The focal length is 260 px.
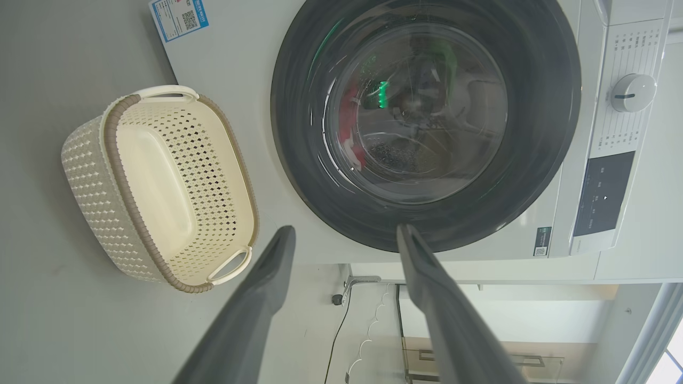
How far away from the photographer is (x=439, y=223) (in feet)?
1.556

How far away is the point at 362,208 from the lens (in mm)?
500

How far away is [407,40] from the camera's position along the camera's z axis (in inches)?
14.89

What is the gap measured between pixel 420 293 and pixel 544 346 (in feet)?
12.258

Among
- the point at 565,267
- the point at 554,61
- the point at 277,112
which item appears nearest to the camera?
the point at 554,61

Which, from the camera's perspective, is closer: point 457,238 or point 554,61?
point 554,61

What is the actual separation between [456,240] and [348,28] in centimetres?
38.3

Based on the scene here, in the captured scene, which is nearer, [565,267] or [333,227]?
[333,227]

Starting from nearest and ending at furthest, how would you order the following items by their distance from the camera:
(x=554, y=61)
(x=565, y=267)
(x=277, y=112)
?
1. (x=554, y=61)
2. (x=277, y=112)
3. (x=565, y=267)

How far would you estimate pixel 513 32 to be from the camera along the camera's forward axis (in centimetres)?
32.9

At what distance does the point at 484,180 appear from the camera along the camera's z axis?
1.438ft

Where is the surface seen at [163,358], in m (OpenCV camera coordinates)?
(-0.327, 0.276, 0.454)

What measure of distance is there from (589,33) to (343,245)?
495 mm

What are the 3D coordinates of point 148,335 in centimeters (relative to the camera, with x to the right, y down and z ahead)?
(-33.5, 22.2, 43.0)

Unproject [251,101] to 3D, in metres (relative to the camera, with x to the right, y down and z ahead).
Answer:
(-0.162, -0.182, 0.452)

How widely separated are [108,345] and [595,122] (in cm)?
79.9

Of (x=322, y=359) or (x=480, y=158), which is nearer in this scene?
(x=480, y=158)

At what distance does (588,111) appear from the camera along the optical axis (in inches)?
14.57

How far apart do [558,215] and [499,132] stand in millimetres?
189

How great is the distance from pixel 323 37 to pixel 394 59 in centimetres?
11.3

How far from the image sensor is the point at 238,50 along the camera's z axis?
16.75 inches

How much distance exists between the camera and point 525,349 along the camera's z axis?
2810 millimetres

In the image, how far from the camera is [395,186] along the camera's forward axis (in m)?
0.503
